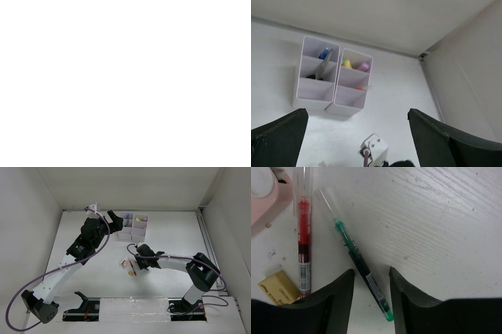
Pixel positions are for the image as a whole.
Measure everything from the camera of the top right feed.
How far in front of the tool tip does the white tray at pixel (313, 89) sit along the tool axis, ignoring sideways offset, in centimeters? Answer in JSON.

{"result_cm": 22.0}

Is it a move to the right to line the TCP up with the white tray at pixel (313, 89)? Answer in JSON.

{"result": false}

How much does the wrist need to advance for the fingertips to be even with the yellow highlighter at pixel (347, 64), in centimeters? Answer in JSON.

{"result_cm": 28.0}

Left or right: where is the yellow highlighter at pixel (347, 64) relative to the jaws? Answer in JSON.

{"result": "left"}

